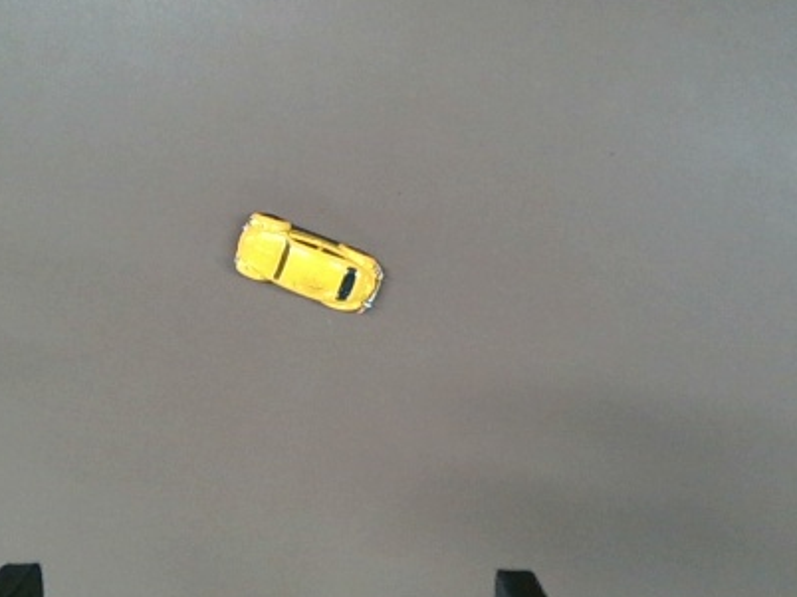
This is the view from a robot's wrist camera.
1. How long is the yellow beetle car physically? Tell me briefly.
close to 0.106 m
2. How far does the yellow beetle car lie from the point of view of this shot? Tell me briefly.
The yellow beetle car sits about 0.556 m away.
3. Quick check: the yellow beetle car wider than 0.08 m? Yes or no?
no
